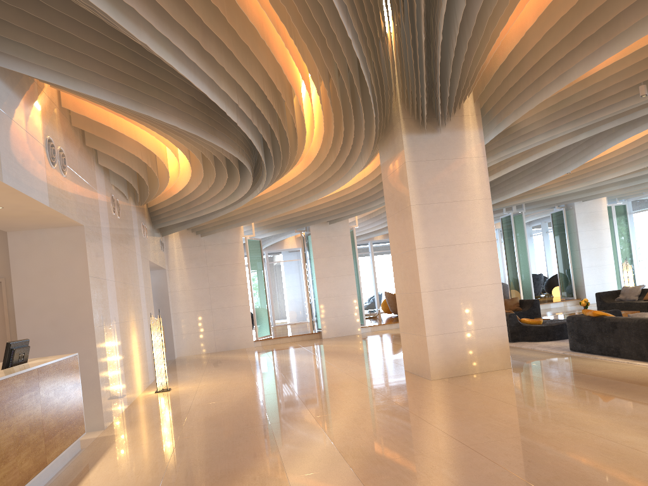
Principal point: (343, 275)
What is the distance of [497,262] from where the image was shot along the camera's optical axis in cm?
822

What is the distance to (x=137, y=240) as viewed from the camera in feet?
37.6

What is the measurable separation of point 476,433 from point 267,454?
1891mm

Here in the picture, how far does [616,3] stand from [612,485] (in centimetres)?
430

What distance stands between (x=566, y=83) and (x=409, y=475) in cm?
495

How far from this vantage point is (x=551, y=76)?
6645 mm

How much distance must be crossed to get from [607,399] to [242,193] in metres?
7.76

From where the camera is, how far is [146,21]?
447 centimetres

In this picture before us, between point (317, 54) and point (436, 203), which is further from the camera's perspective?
point (436, 203)

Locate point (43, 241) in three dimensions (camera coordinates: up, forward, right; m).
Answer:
(0.43, 7.04, -3.76)

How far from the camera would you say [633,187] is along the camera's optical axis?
17320 mm

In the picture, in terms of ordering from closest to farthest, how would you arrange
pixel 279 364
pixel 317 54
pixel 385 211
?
pixel 317 54 → pixel 279 364 → pixel 385 211

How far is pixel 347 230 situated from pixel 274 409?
11028 mm

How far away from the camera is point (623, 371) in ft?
23.0

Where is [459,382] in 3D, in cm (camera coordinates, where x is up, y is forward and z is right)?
(-144, 754, 155)

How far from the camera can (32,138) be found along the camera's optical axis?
5483 mm

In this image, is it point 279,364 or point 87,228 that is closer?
point 87,228

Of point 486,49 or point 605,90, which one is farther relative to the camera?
point 605,90

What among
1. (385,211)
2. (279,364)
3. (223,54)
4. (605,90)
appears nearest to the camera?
(223,54)

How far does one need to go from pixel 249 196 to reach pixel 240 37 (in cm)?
667

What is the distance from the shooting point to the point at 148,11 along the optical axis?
13.9 feet

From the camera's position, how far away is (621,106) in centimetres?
793

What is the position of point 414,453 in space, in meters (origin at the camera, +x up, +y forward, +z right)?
(-1.47, 4.63, 0.58)
